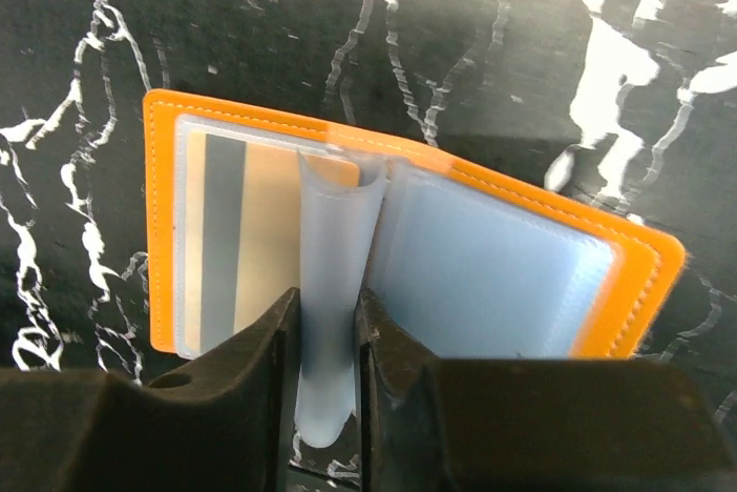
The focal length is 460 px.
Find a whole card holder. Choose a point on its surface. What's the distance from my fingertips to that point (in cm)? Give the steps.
Where the fingertips would meet: pixel (326, 298), depth ≈ 14.9 cm
Whole card holder: pixel (322, 207), depth ≈ 12.5 cm
Ahead = object depth - fingertip depth = 12.5 - 14.9 = -2.4 cm
Right of the fingertips ≈ 0.0 cm
Down from the fingertips ≈ -2.8 cm
Straight-line distance = sqrt(ahead^2 + right^2 + down^2) = sqrt((-2.4)^2 + 0.0^2 + (-2.8)^2) = 3.7 cm
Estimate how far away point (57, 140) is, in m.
0.164
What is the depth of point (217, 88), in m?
0.144
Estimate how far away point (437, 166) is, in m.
0.138
